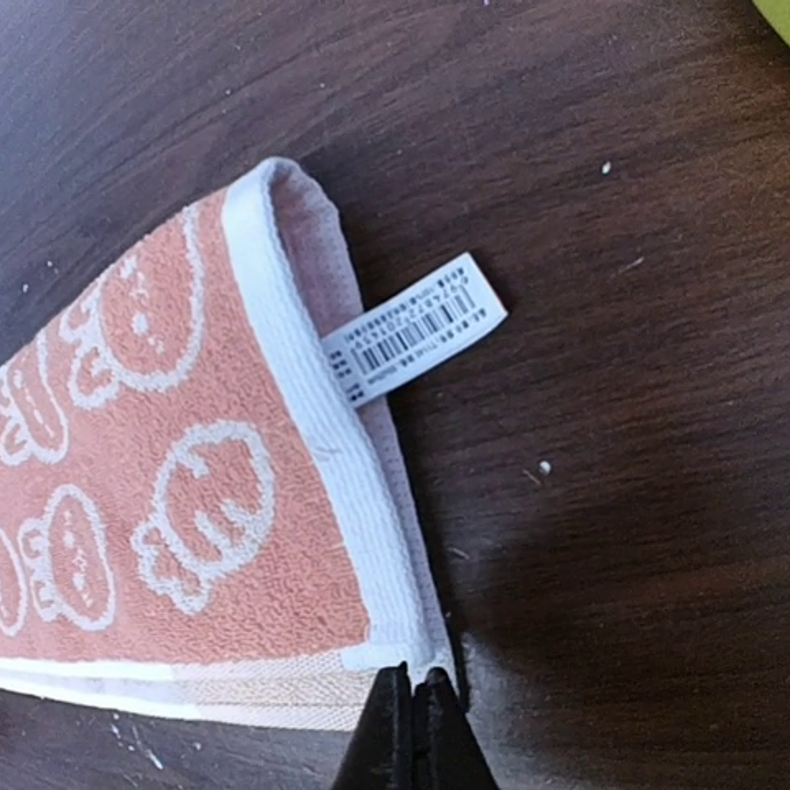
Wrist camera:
Which image half, left or right, should the arm drop a lid in so it is on the other side from the part of the cloth at pixel <160, 522>?
=> right
If I flick the cloth at pixel <160, 522> sideways toward whichever left-or-right border of the image is farthest, does it go left or right?
=> right
